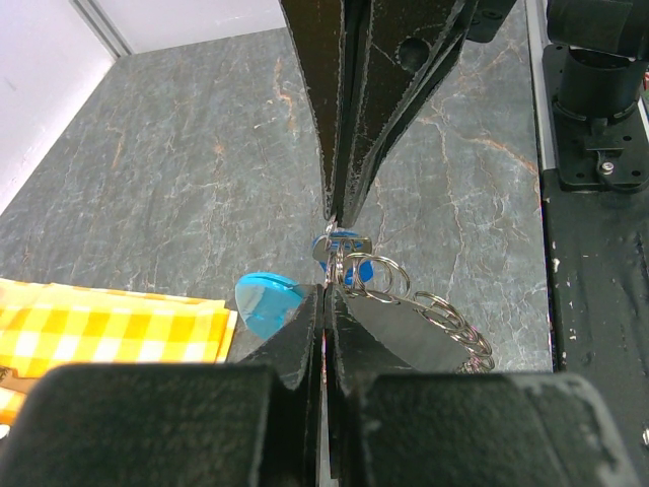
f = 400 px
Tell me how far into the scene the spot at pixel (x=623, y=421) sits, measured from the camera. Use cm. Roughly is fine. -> It's roughly 24 centimetres from the lens.
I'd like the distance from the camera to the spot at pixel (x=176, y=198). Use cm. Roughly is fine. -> It's roughly 48 centimetres from the lens.
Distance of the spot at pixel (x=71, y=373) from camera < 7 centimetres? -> Yes.
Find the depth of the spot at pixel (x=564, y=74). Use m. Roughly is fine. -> The depth is 0.35 metres.
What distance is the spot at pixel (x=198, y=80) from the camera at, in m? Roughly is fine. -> 0.62 metres or so.
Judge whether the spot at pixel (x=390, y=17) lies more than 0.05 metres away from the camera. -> Yes.
